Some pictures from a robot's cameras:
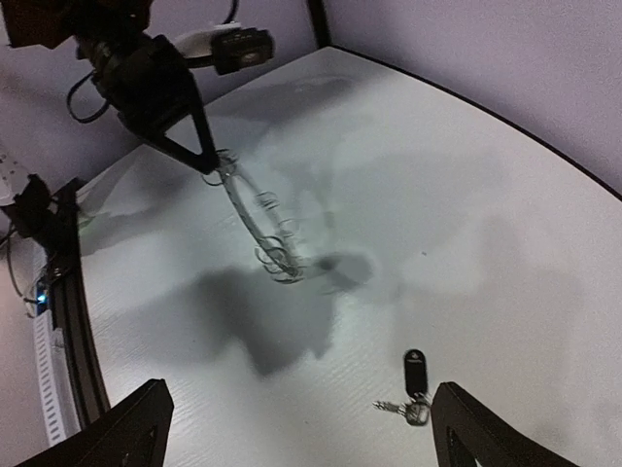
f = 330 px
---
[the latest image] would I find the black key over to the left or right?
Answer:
right
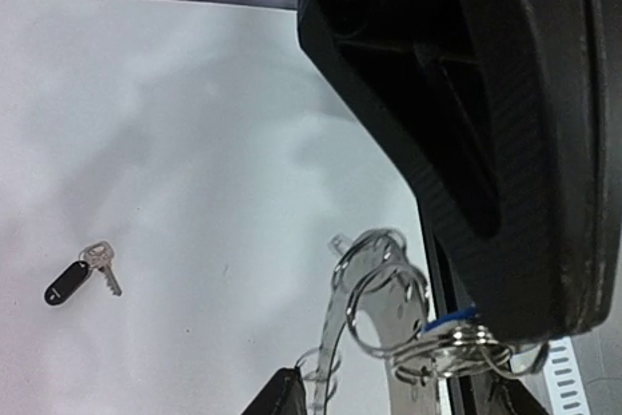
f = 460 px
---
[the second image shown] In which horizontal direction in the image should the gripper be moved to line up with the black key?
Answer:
left
